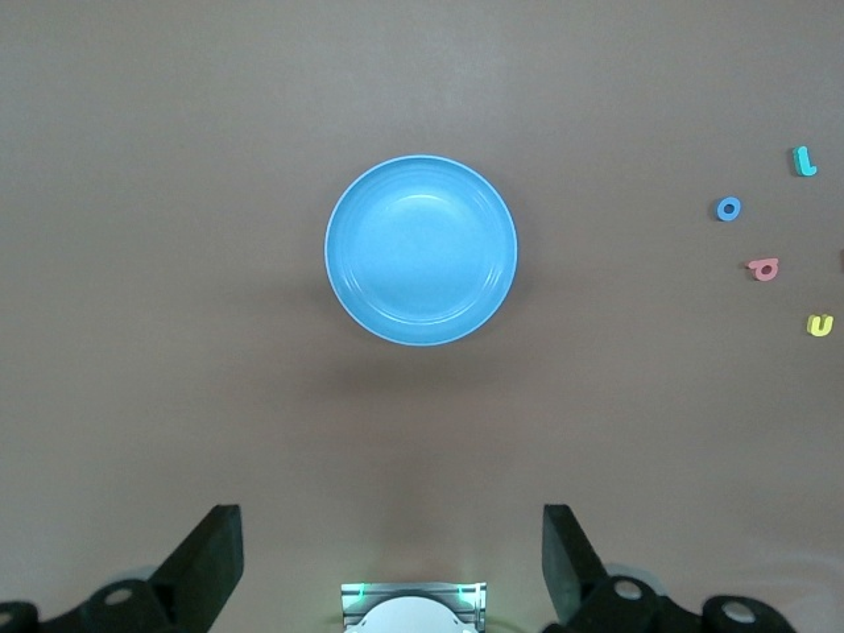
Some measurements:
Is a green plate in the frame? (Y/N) N
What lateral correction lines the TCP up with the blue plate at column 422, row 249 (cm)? 0.6 to the right
